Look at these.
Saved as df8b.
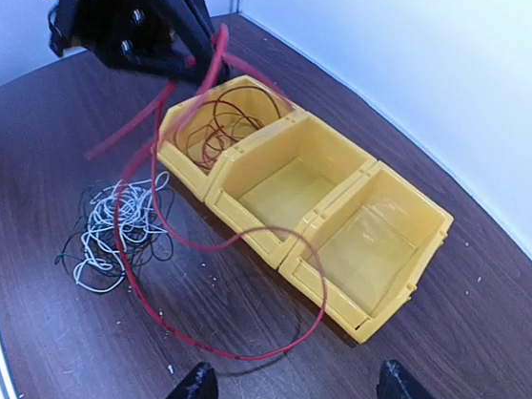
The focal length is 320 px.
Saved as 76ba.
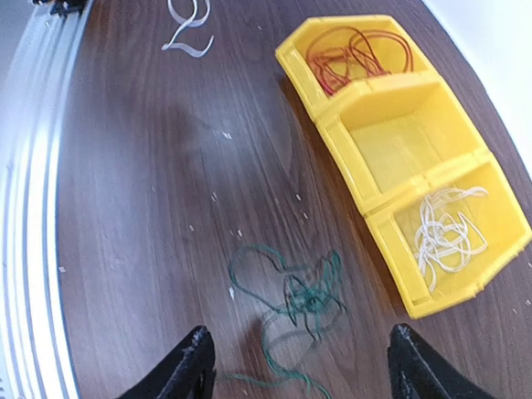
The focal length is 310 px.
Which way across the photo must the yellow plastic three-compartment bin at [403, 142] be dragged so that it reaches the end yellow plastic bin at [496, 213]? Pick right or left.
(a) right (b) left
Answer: (a) right
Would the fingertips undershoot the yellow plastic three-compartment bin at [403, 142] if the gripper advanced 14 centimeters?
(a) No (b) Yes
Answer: (b) Yes
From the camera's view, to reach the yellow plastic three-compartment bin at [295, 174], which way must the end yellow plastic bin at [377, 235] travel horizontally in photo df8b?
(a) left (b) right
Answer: (a) left
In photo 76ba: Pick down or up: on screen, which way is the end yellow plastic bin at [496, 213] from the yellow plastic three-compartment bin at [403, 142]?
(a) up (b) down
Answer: (b) down
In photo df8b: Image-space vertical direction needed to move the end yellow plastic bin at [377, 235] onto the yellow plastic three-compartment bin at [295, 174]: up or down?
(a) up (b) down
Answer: (a) up
